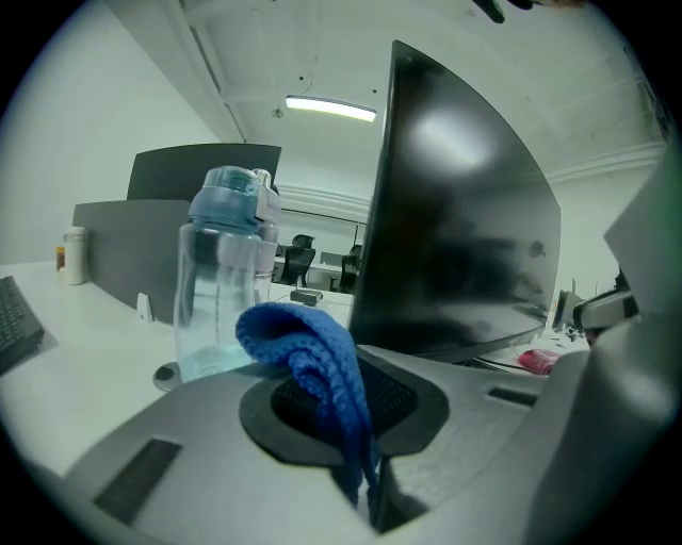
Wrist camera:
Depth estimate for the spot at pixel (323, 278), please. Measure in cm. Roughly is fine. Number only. 295
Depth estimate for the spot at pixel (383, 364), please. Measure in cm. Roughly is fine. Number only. 8
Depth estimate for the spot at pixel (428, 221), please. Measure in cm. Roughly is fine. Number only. 12
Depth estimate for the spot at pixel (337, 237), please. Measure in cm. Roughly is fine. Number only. 342
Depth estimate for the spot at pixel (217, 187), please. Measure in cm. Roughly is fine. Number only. 11
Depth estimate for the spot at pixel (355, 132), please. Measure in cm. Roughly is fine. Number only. 235
